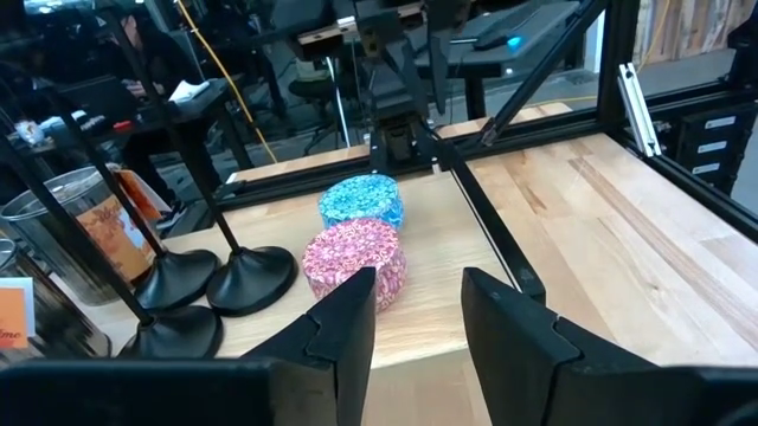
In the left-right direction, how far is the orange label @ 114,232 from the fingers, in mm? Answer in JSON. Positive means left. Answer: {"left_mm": 224}
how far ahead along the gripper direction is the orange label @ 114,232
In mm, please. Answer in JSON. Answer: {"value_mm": 182}
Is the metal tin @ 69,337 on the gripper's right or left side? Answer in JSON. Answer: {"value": "left"}
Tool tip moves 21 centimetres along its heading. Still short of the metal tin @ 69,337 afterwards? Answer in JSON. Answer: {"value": false}
